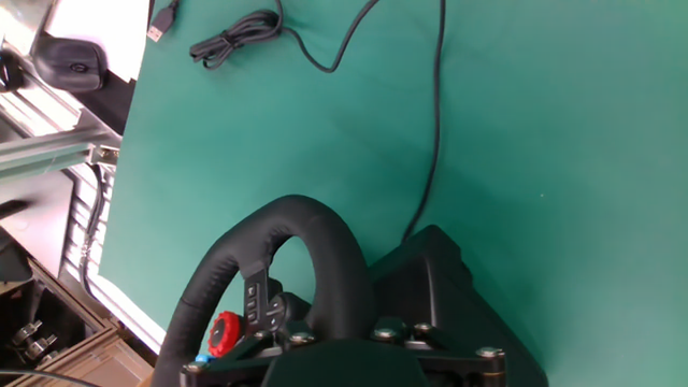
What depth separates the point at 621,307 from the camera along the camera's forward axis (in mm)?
368

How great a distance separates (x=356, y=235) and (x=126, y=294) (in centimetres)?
38.6

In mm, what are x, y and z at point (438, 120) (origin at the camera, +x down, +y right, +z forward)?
(-63, 72, 388)

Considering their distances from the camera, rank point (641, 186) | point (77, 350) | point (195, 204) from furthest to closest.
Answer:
1. point (77, 350)
2. point (195, 204)
3. point (641, 186)

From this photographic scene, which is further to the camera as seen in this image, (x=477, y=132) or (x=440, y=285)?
(x=477, y=132)

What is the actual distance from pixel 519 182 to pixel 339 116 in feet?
0.532

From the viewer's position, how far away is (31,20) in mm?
582

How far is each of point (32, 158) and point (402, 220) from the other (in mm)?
385

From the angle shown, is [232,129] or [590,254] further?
[232,129]

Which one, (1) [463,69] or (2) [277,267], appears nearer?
(1) [463,69]

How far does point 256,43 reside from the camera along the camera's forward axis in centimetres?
44.5

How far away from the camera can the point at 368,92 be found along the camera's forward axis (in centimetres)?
41.1

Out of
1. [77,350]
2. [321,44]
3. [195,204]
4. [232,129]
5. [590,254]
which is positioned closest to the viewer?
[590,254]

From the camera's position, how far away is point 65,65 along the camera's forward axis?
21.09 inches

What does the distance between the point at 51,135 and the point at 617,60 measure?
1.788ft

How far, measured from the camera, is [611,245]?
14.11 inches

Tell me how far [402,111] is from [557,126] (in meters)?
0.119

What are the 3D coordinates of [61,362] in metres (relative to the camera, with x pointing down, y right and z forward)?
(0.658, -1.162, 1.970)

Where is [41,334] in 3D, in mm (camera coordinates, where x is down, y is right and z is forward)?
(632, -1443, 2283)

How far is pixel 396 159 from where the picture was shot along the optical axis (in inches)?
16.43

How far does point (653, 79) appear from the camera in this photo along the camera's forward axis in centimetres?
31.5

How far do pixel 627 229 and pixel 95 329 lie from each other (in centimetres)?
227.5

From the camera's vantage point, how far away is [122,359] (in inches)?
81.53
